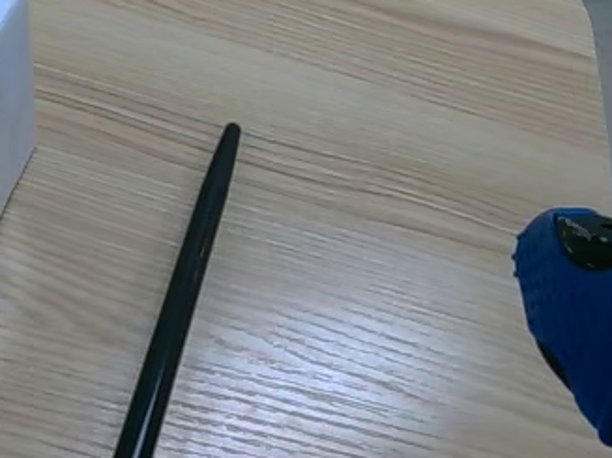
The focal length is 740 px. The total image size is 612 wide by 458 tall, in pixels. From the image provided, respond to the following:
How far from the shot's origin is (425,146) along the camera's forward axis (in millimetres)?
344

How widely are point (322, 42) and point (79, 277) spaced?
17.8cm

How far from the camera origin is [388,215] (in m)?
0.314

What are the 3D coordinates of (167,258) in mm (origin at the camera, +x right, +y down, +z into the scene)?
(-52, 11, 277)

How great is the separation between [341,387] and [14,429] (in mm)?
111

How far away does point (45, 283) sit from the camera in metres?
0.259

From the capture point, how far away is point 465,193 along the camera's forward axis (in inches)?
13.10

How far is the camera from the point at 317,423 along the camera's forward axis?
0.255 metres

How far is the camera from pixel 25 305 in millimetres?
252

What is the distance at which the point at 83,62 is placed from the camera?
1.058ft

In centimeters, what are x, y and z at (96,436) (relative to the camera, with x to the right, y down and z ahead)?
(-6.7, 6.6, 23.4)

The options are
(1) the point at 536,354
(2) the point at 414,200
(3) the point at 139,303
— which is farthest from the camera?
(2) the point at 414,200

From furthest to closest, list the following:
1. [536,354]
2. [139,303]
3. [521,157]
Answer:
[521,157] → [536,354] → [139,303]

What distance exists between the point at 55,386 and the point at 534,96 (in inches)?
10.83

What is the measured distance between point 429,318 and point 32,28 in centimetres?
21.7

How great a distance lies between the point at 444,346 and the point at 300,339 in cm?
5.7

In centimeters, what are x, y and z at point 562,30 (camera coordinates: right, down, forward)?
(14.8, -11.5, 42.2)

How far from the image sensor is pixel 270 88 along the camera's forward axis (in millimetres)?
341

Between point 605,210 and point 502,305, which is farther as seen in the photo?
point 605,210

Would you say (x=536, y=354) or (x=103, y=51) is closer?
(x=536, y=354)

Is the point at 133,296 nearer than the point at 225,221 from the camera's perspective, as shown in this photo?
Yes

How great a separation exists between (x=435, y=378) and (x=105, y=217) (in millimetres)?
139

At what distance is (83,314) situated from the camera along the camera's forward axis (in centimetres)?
25.6
